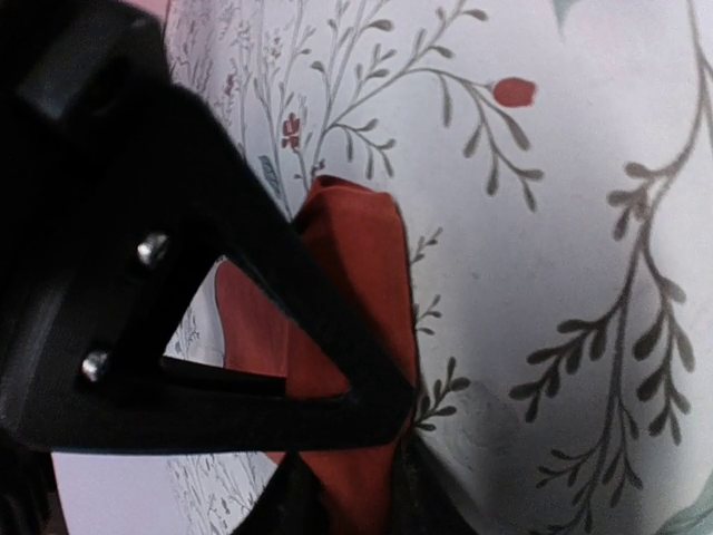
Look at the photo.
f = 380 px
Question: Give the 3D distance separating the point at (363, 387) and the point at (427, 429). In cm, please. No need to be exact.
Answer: 3 cm

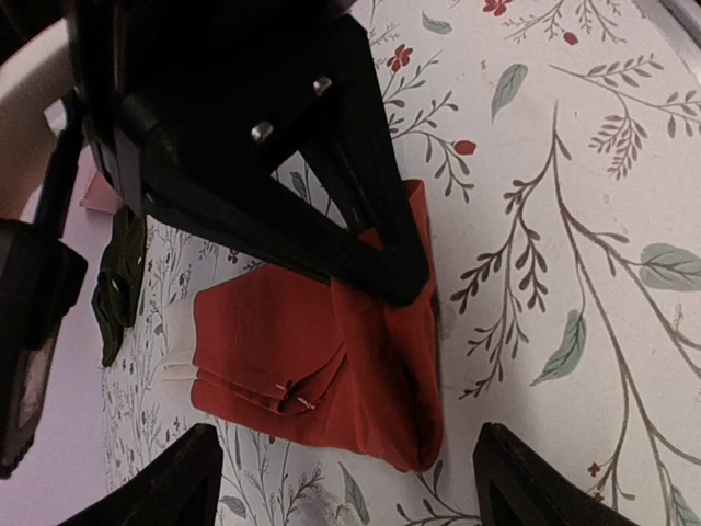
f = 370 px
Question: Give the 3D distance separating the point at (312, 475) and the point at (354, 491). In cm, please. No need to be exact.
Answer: 3 cm

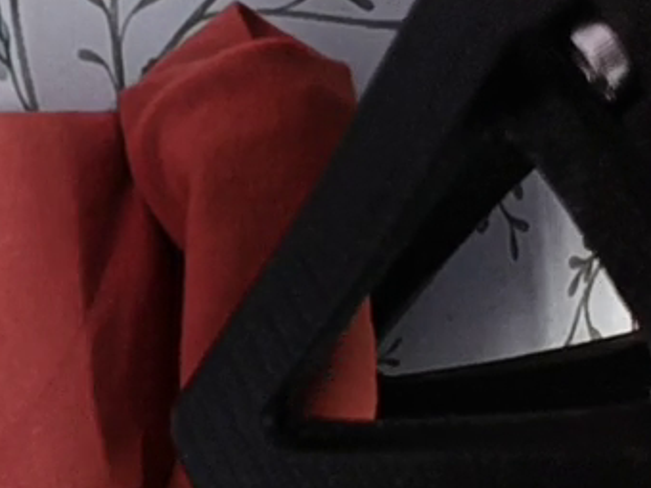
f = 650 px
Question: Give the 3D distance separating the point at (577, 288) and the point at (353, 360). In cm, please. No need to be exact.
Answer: 7 cm

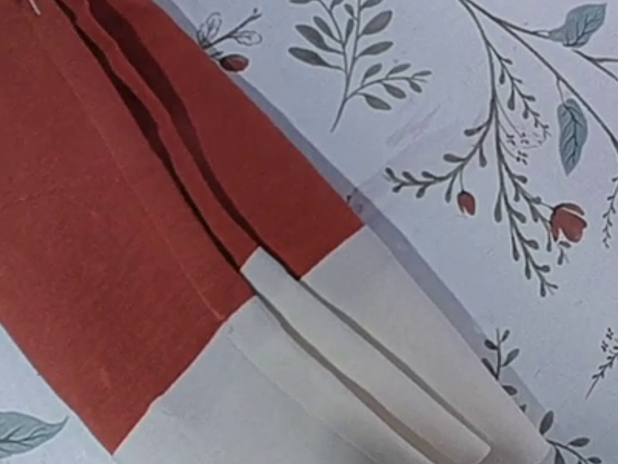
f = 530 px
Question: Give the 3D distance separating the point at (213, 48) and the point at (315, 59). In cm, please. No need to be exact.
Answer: 3 cm

